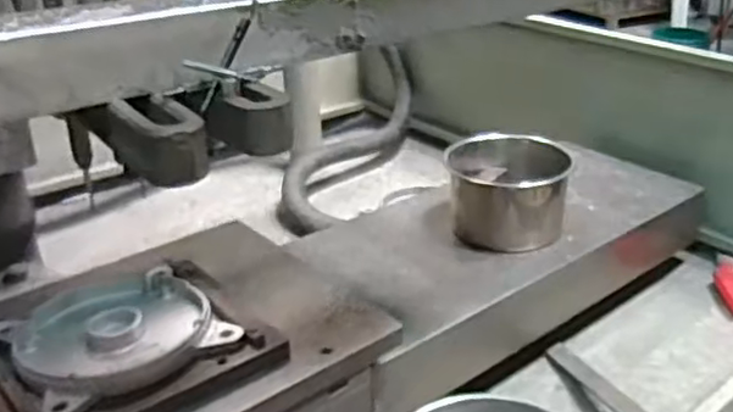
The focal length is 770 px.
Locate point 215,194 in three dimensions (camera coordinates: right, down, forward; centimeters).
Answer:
(-25.9, -2.3, 141.2)

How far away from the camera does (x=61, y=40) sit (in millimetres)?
380

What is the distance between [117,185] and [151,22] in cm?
104.7

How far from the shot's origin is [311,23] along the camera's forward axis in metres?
0.457

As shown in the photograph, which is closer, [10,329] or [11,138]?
[10,329]

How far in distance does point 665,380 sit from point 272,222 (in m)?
0.681

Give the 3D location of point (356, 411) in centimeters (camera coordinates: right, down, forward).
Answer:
(-0.5, 17.5, 68.0)

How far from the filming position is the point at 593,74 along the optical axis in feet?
3.899

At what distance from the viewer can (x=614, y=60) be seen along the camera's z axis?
114.6 cm

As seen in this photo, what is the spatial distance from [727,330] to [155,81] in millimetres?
783

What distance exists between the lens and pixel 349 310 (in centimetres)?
70.0

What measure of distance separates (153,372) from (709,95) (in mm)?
794

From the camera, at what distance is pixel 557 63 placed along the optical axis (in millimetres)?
1248

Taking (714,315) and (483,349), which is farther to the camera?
(714,315)

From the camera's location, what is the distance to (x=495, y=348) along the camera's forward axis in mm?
813

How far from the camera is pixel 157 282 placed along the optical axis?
0.724m

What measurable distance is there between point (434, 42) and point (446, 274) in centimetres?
71.9

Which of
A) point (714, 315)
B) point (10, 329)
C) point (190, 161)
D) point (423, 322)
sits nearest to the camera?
point (190, 161)

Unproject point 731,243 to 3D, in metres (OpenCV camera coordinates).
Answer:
(0.504, 0.052, 1.013)

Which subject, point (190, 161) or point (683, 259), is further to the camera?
point (683, 259)

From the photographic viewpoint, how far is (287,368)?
2.105 ft

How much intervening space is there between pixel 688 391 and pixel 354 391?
40.2cm

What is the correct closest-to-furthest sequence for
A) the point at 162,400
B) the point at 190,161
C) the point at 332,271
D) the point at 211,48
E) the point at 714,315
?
the point at 190,161, the point at 211,48, the point at 162,400, the point at 332,271, the point at 714,315
